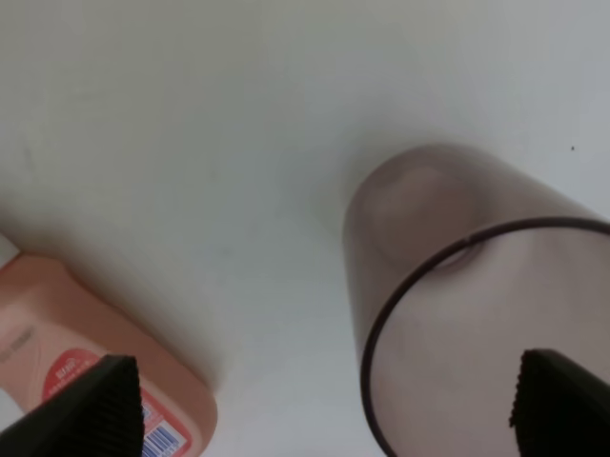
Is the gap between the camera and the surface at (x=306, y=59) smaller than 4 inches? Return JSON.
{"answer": false}

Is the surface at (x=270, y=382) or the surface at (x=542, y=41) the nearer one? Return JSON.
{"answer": "surface at (x=542, y=41)"}

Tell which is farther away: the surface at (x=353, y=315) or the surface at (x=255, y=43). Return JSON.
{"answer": "surface at (x=353, y=315)"}

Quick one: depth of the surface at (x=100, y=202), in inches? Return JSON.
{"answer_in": 7.8}

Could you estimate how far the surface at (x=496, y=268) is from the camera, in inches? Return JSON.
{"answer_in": 8.0}

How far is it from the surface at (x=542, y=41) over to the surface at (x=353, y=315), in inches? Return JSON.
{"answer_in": 4.3}

